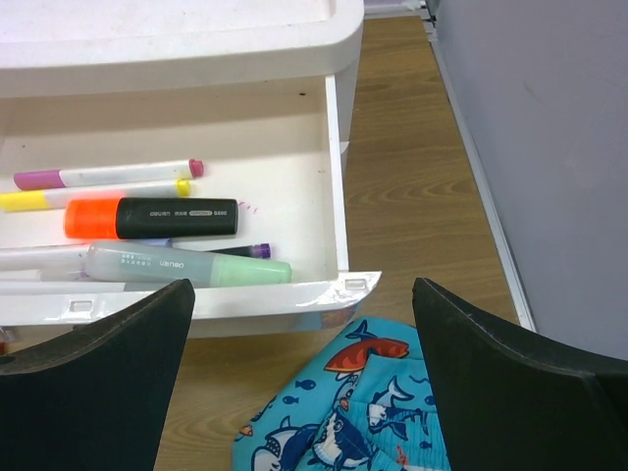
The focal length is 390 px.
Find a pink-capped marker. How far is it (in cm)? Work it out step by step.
Position in the image: (188, 169)
Edge pixels: (15, 181), (203, 168)
Size in the image = √((203 - 15)² + (181 - 168)²) = 188 px
True size ≈ 12.3 cm
Distance from the camera = focal length × true size / size in the image = 390 × 12.3 / 188 = 25.5 cm
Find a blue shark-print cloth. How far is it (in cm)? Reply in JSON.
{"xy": [358, 411], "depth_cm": 34.4}
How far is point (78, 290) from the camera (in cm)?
21.5
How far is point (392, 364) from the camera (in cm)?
35.6
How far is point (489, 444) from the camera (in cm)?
8.4
